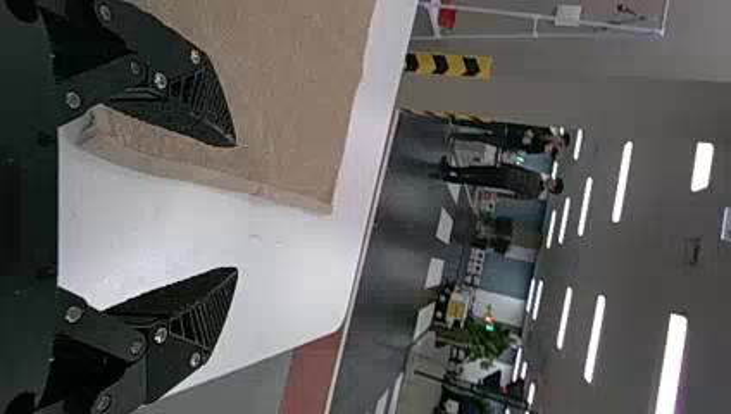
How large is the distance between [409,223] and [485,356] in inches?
203.90

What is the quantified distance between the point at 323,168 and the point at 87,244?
283mm

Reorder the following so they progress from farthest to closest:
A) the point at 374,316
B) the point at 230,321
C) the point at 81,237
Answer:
the point at 374,316, the point at 230,321, the point at 81,237

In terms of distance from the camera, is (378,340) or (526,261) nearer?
(378,340)

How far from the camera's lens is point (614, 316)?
494.1 centimetres

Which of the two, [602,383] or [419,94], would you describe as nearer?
[419,94]

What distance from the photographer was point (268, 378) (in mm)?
2171

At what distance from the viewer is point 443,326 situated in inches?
327.55

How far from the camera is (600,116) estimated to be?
7.930 feet

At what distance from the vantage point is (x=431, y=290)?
24.314 feet

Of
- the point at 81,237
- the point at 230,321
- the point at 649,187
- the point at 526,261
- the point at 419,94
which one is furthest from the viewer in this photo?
the point at 526,261

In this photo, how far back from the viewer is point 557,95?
7.505 ft

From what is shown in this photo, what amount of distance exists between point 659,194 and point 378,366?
12.805ft

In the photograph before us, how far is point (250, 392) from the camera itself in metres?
2.00

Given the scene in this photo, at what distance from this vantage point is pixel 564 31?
2.08 meters

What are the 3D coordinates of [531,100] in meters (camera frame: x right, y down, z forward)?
(1.047, -0.681, 2.429)

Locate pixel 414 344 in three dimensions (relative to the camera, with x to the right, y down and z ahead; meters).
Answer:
(0.755, 2.412, 6.497)

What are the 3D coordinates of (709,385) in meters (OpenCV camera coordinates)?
(2.511, 1.338, 2.769)

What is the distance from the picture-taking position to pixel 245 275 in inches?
14.58

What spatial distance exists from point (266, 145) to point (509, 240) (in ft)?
48.68

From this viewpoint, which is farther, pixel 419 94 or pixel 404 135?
pixel 404 135

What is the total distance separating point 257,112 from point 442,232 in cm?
709.4

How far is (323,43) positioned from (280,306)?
0.31 metres
